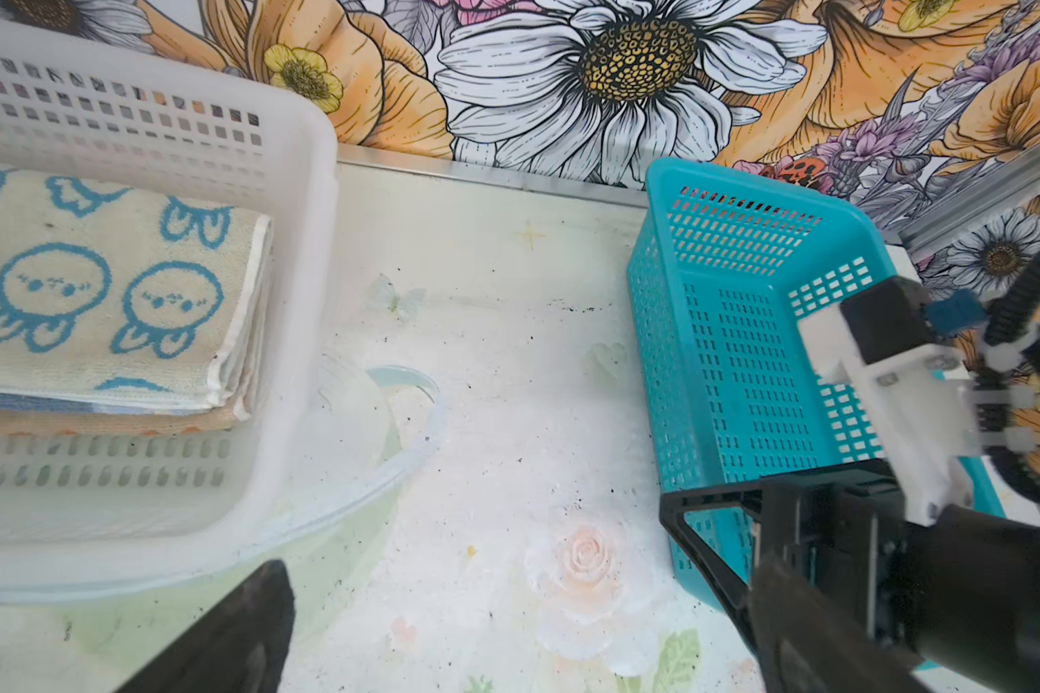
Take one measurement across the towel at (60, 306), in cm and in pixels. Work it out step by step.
Actual size ≈ 13.0 cm
Edges: (50, 398), (76, 177)
Apparent size = √((76 - 50)² + (398 - 177)²) = 223 px
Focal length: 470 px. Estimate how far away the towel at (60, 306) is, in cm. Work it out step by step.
Distance = focal length × actual size / apparent size = 470 × 13.0 / 223 = 27.4 cm
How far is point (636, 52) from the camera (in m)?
0.41
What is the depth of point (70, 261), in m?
0.27
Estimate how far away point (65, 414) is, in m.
0.26
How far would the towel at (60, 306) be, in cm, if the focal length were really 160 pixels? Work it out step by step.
Distance = focal length × actual size / apparent size = 160 × 13.0 / 223 = 9.3 cm
